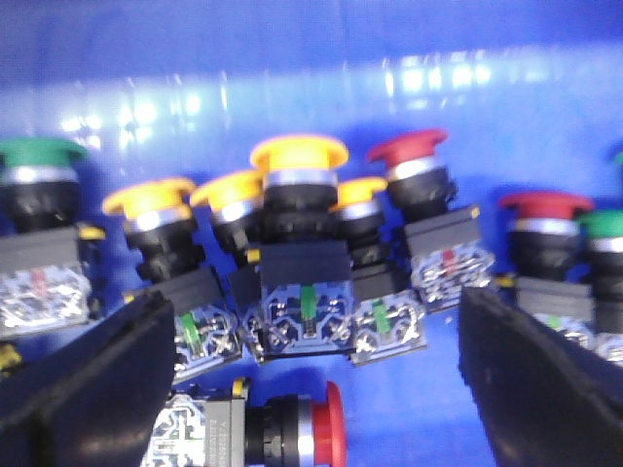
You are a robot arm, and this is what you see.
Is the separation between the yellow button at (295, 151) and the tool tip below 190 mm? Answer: Yes.
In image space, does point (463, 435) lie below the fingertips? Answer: Yes.
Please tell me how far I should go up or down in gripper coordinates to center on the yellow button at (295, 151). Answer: Up: 31 mm.
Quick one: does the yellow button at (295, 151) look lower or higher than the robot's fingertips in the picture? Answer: Higher.
